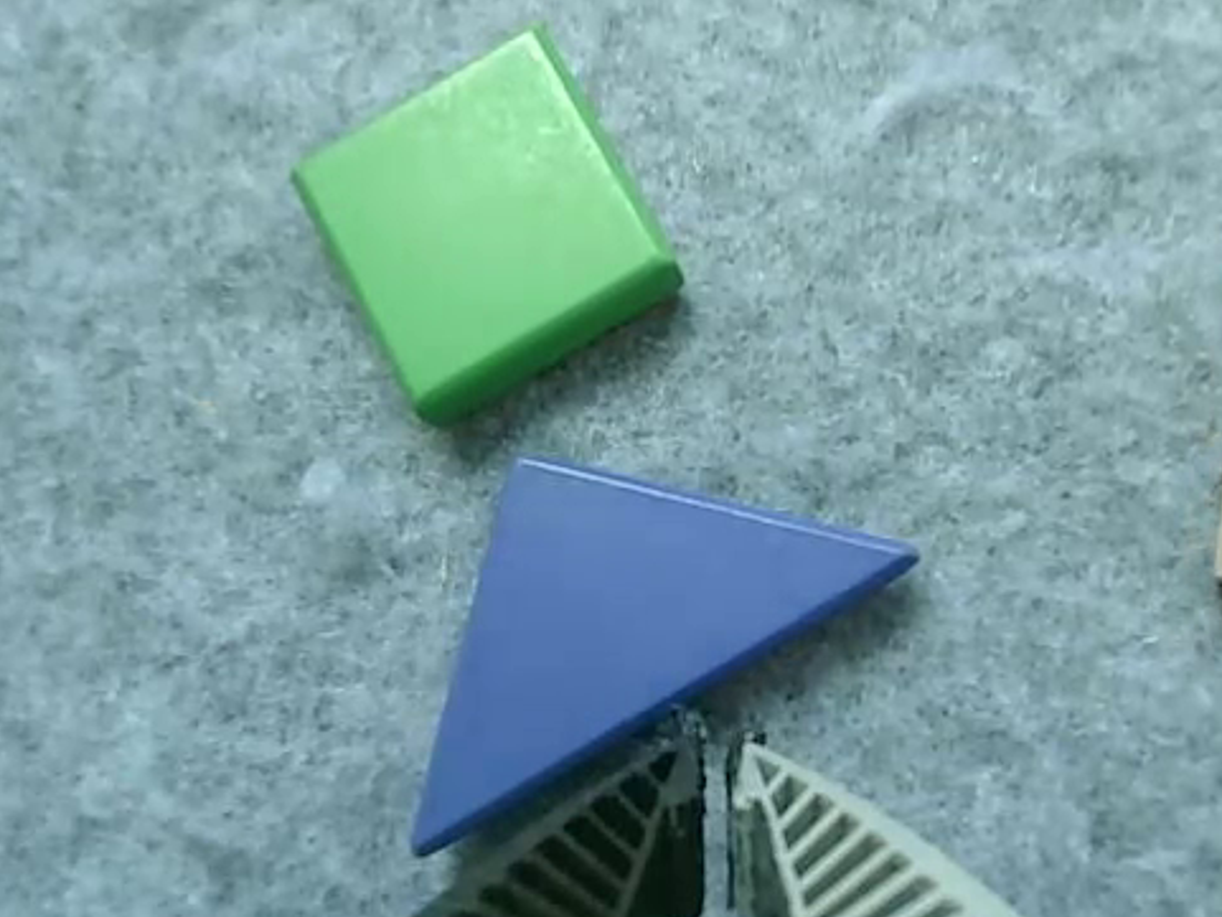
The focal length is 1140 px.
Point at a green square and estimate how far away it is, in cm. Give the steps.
Location: (494, 234)
Edges: (411, 100), (559, 357)
Size in pixels = sqrt((559 - 411)**2 + (357 - 100)**2) = 297 px
Real size ~ 3.6 cm
Distance = focal length * real size / size in pixels = 1140 * 3.6 / 297 = 13.8 cm
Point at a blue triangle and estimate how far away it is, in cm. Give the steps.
Location: (628, 590)
Edges: (519, 462), (668, 707)
Size in pixels = sqrt((668 - 519)**2 + (707 - 462)**2) = 287 px
Real size ~ 3.3 cm
Distance = focal length * real size / size in pixels = 1140 * 3.3 / 287 = 13.1 cm
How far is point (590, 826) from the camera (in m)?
0.111
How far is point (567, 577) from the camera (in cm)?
12.8
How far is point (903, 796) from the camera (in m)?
0.132
